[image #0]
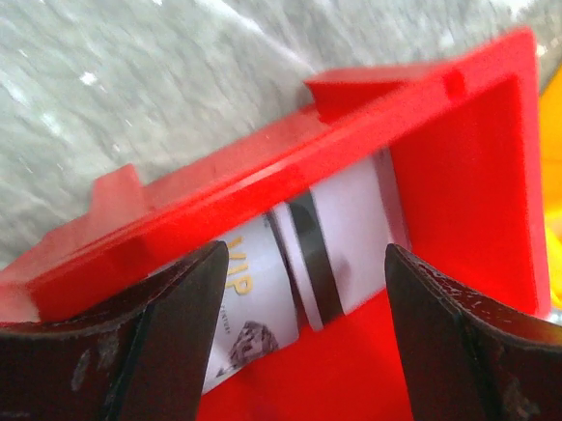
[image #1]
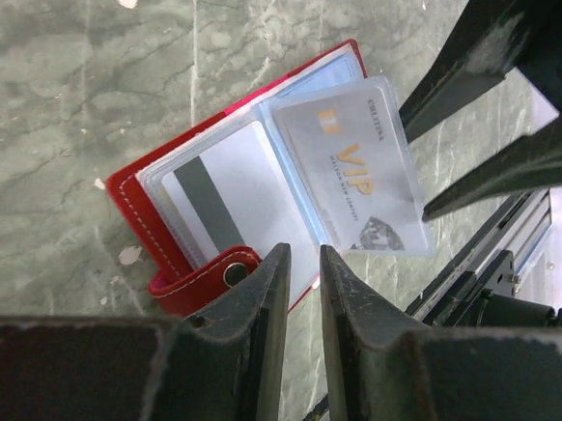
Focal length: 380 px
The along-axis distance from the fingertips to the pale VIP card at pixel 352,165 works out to 3.9 centimeters.
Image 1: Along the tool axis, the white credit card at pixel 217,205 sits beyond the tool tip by 2.1 centimeters.
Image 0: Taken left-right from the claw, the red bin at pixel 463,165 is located 5.8 centimeters right.
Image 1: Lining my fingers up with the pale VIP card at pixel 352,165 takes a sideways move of 1.8 centimeters right.
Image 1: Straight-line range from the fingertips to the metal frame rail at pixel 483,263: 30.7 centimeters.
